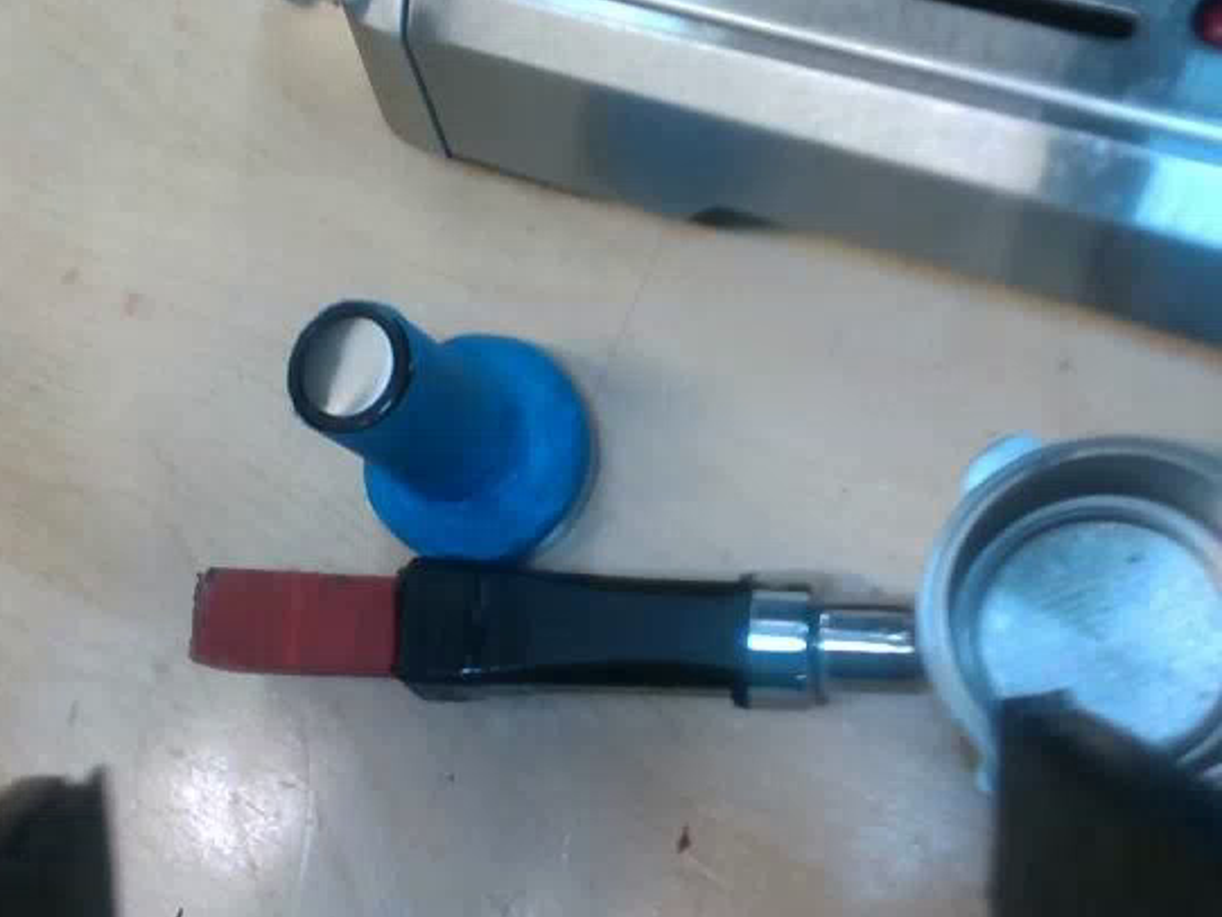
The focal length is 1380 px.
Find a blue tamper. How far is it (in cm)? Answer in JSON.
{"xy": [466, 428], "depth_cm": 25.8}
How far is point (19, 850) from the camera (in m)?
0.090
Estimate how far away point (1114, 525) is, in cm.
23.5
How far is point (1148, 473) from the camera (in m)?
0.224
